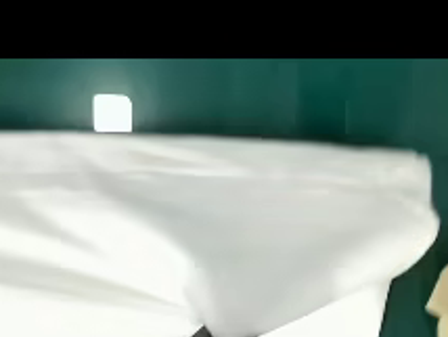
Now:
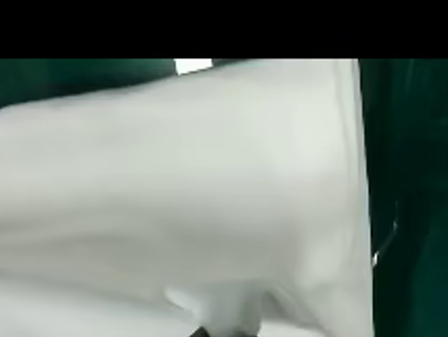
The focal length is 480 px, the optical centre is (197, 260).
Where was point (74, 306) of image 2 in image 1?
out of view
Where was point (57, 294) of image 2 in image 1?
out of view
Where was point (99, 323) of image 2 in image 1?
out of view
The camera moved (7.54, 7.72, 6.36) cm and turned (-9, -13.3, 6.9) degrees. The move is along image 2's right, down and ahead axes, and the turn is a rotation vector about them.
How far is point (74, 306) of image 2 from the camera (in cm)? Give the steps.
In image 1: out of view, so can't triangulate
Estimated depth ≈ 24.7 cm
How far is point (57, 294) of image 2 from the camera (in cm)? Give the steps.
In image 1: out of view, so can't triangulate
Estimated depth ≈ 24.7 cm
